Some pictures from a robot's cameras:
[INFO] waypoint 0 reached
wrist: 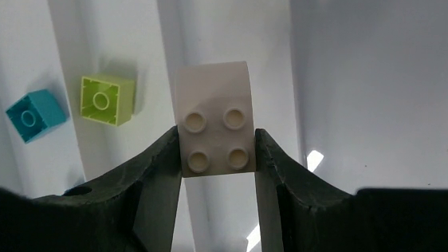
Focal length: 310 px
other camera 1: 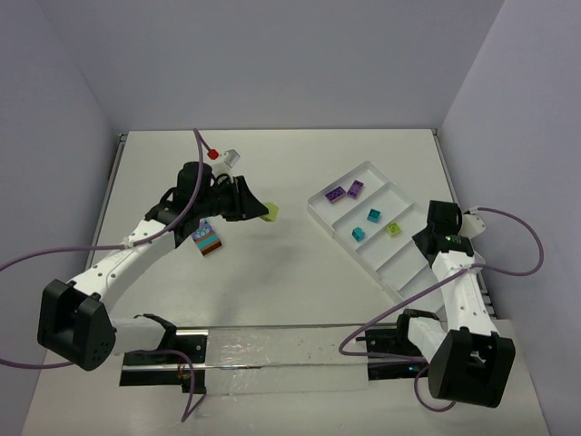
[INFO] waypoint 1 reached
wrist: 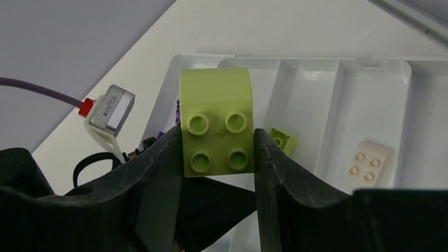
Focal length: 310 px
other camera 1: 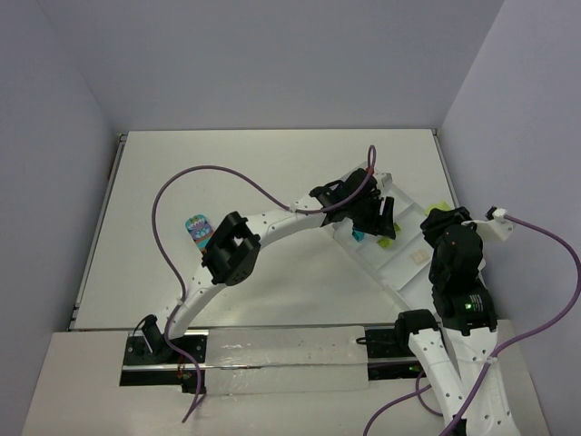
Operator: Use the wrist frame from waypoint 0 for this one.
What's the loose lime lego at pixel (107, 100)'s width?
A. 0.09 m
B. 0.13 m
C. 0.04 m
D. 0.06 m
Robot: C
